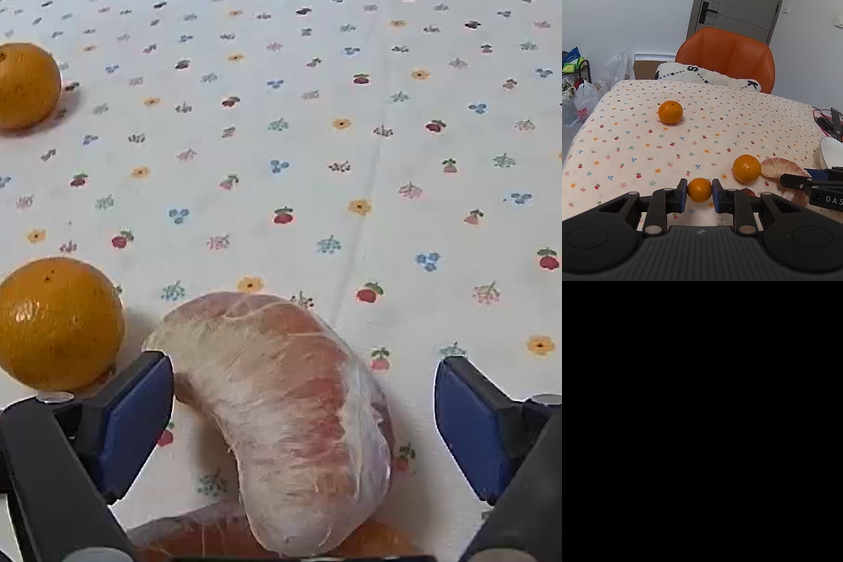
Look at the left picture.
Give me the depth of pixel (x=460, y=494).
=> Approx. 6.2 inches.
What's the spatial distance between pixel (x=488, y=356) and the peeled pomelo segment at (x=297, y=415)?
=> Approx. 2.6 inches.
Estimate how far from the lens the peeled pomelo segment at (x=297, y=415) is.
=> Approx. 5.8 inches.
Distance from pixel (x=87, y=247) to pixel (x=439, y=90)?
=> Approx. 6.1 inches.
In this image, which is closer: pixel (x=439, y=90) or pixel (x=157, y=337)?
=> Pixel (x=157, y=337).
